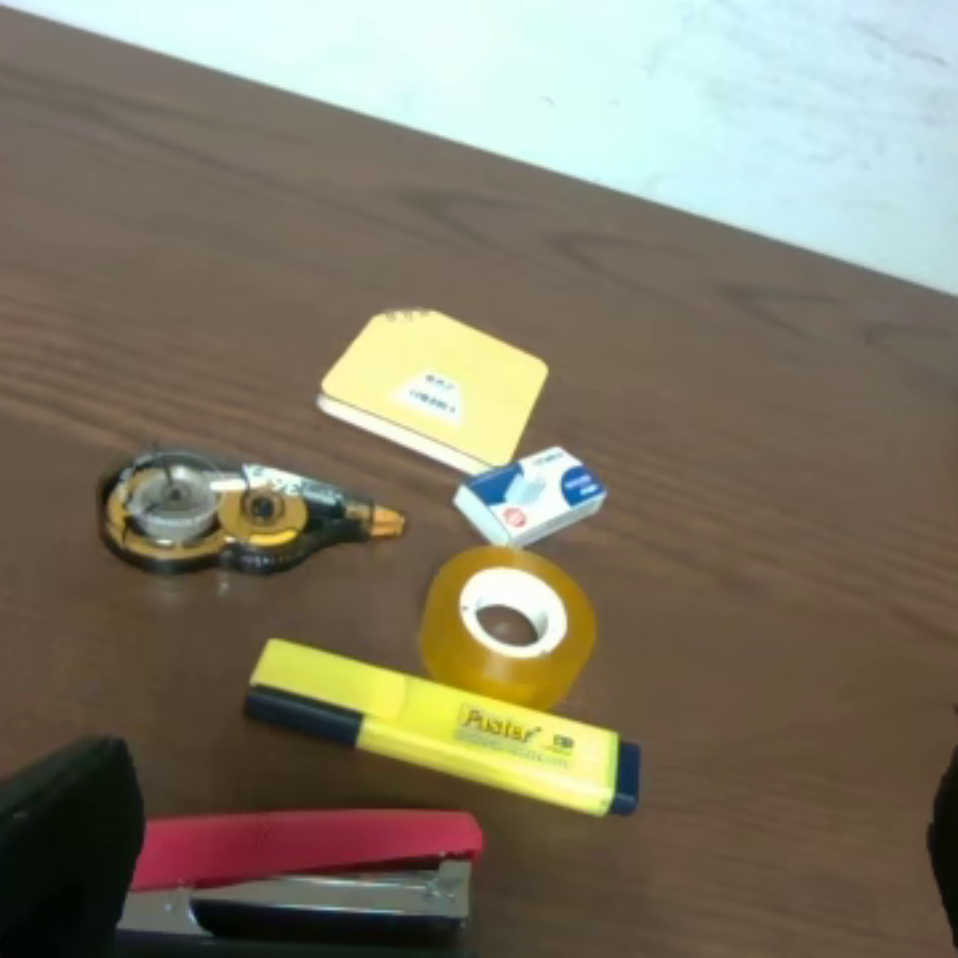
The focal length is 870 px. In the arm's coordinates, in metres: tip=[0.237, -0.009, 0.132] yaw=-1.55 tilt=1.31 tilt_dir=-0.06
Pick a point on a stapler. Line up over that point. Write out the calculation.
Stapler: pixel (312, 874)
Where the gripper would land: below the image
Offset right in the image ≈ -0.014 m
Offset up in the image ≈ 0.042 m
Image right, in the arm's axes = (cos(yaw), sin(yaw)) = (cos(-1.55), sin(-1.55)) = (0.021, -1.000)
Image up, in the arm's axes = (-sin(yaw), cos(yaw)) = (1.000, 0.021)
Move = offset right × image right + offset up × image up = -0.014 × (0.021, -1.000) + 0.042 × (1.000, 0.021) = (0.042, 0.015) m
Goal = tip + move = (0.237, -0.009) + (0.042, 0.015) = (0.279, 0.006) m
Distance to move = √(0.042² + 0.015²) = 0.045 m
Lined up before the move (within 0.02 m)? 0.045 ≥ 0.02, so no
